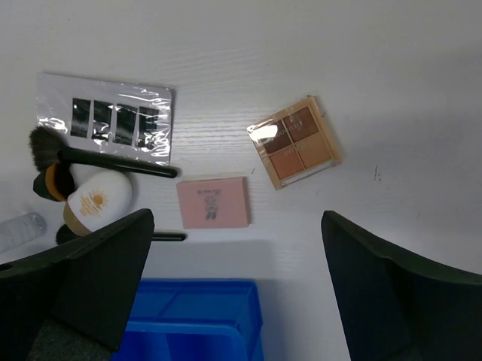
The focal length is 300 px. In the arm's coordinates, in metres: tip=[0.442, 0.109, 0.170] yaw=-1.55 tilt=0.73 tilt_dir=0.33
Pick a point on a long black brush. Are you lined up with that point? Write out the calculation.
Long black brush: at (50, 150)
Going straight down, the gripper lands at: (282, 172)
Error right in the picture ≈ -0.270 m
Error up in the picture ≈ 0.018 m
Picture right, in the arm's axes = (cos(yaw), sin(yaw)) = (cos(-1.55), sin(-1.55)) = (0.021, -1.000)
Picture up, in the arm's axes = (-sin(yaw), cos(yaw)) = (1.000, 0.021)
Move = error right × picture right + error up × picture up = -0.270 × (0.021, -1.000) + 0.018 × (1.000, 0.021) = (0.012, 0.270) m
Goal = tip + move = (0.442, 0.109) + (0.012, 0.270) = (0.454, 0.379) m
Length of the move = √(0.012² + 0.270²) = 0.270 m
Lined up (within 0.02 m)? 0.270 ≥ 0.02, so no
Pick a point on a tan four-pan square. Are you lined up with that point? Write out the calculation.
Tan four-pan square: at (294, 141)
Going straight down, the gripper lands at: (282, 172)
Error right in the picture ≈ 0.011 m
Error up in the picture ≈ 0.031 m
Picture right, in the arm's axes = (cos(yaw), sin(yaw)) = (cos(-1.55), sin(-1.55)) = (0.021, -1.000)
Picture up, in the arm's axes = (-sin(yaw), cos(yaw)) = (1.000, 0.021)
Move = error right × picture right + error up × picture up = 0.011 × (0.021, -1.000) + 0.031 × (1.000, 0.021) = (0.031, -0.010) m
Goal = tip + move = (0.442, 0.109) + (0.031, -0.010) = (0.473, 0.099) m
Length of the move = √(0.031² + (-0.010)²) = 0.033 m
Lined up (within 0.02 m)? 0.033 ≥ 0.02, so no
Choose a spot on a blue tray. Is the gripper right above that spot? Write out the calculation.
Blue tray: at (183, 320)
Going straight down, the gripper lands at: (282, 172)
Error right in the picture ≈ -0.077 m
Error up in the picture ≈ -0.128 m
Picture right, in the arm's axes = (cos(yaw), sin(yaw)) = (cos(-1.55), sin(-1.55)) = (0.021, -1.000)
Picture up, in the arm's axes = (-sin(yaw), cos(yaw)) = (1.000, 0.021)
Move = error right × picture right + error up × picture up = -0.077 × (0.021, -1.000) + (-0.128) × (1.000, 0.021) = (-0.130, 0.074) m
Goal = tip + move = (0.442, 0.109) + (-0.130, 0.074) = (0.312, 0.183) m
Length of the move = √((-0.130)² + 0.074²) = 0.150 m
Lined up (within 0.02 m)? 0.150 ≥ 0.02, so no
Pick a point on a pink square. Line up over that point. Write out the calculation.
Pink square: at (213, 203)
Going straight down, the gripper lands at: (282, 172)
Error right in the picture ≈ -0.071 m
Error up in the picture ≈ -0.035 m
Picture right, in the arm's axes = (cos(yaw), sin(yaw)) = (cos(-1.55), sin(-1.55)) = (0.021, -1.000)
Picture up, in the arm's axes = (-sin(yaw), cos(yaw)) = (1.000, 0.021)
Move = error right × picture right + error up × picture up = -0.071 × (0.021, -1.000) + (-0.035) × (1.000, 0.021) = (-0.036, 0.070) m
Goal = tip + move = (0.442, 0.109) + (-0.036, 0.070) = (0.406, 0.179) m
Length of the move = √((-0.036)² + 0.070²) = 0.079 m
Lined up before the move (within 0.02 m)? 0.079 ≥ 0.02, so no
